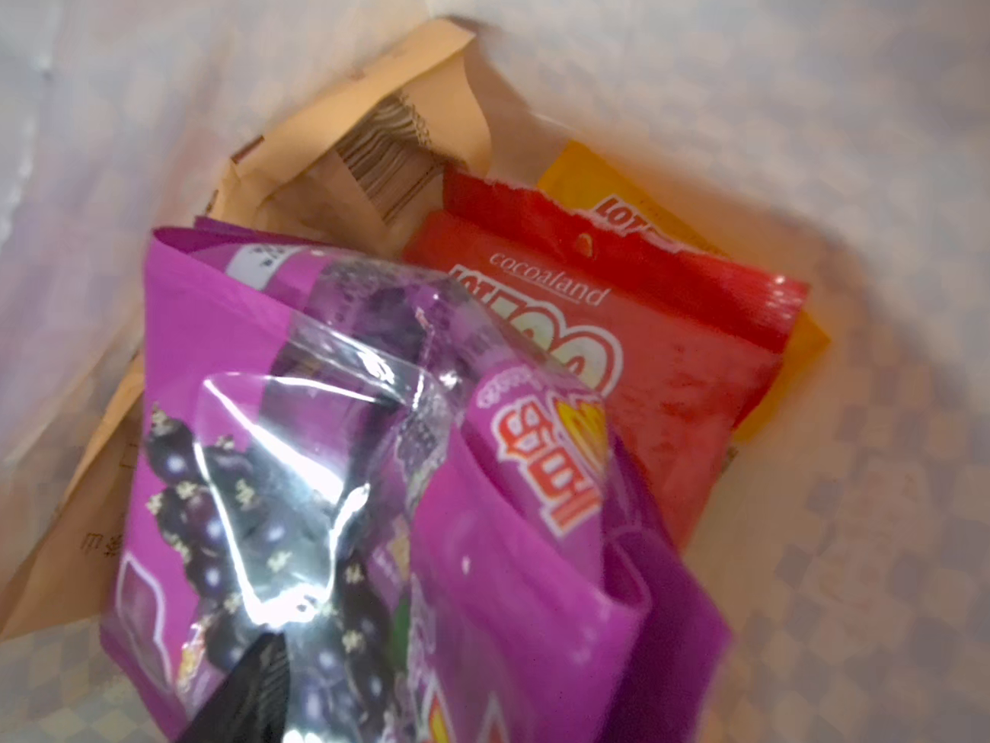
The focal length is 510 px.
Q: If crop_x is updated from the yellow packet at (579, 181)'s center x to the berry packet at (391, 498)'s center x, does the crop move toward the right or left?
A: left
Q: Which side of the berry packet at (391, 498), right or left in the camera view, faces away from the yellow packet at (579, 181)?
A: left
